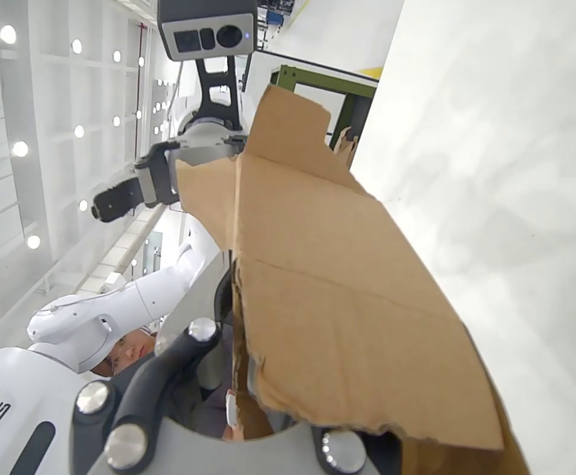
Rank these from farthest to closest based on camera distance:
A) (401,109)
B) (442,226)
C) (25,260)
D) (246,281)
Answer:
(25,260), (401,109), (442,226), (246,281)

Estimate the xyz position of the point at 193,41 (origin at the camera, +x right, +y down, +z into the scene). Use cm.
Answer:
(-6.4, -13.6, 18.9)

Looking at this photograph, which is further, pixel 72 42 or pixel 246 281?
pixel 72 42

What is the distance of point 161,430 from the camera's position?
5.6 cm

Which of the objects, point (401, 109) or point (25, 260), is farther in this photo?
point (25, 260)

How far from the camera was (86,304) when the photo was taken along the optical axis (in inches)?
18.55

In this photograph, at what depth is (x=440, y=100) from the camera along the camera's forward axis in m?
0.414

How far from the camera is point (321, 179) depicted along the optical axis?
0.471 feet

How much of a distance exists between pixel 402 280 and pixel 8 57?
5685mm

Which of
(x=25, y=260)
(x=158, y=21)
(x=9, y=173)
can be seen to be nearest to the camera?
(x=158, y=21)

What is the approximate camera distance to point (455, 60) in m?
0.394

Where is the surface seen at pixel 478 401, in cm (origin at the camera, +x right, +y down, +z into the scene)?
(5.0, 4.3, 7.6)

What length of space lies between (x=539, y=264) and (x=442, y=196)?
0.488ft

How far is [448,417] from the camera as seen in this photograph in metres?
0.069

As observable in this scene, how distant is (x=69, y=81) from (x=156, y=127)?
7.829 ft

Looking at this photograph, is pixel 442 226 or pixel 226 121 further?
pixel 442 226

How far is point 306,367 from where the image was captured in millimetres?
65

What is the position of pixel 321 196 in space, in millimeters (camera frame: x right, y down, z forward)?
(13, -18, 124)

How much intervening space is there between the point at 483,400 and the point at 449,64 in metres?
0.457

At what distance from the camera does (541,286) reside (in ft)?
0.853

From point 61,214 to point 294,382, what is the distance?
6.475 metres

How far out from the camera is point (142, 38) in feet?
21.407

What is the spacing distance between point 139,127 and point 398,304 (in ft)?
27.062
